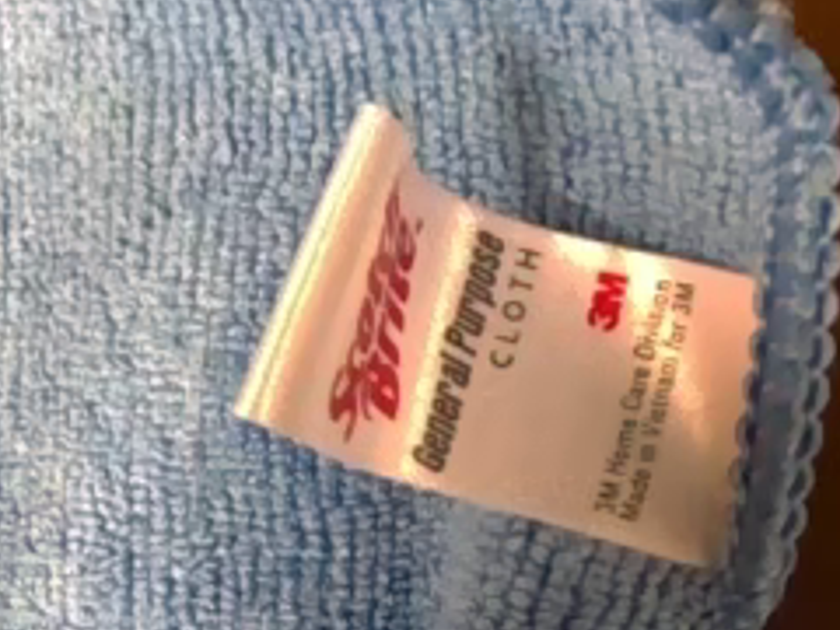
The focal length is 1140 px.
[request] Can you estimate how wide the white tag at 498,330 actually is? Tell me briefly.
[reply] 2.2cm, roughly.
[request] Give an estimate of the overall length of the white tag at 498,330. Answer in a sentence.
[reply] It's about 3.9cm long.
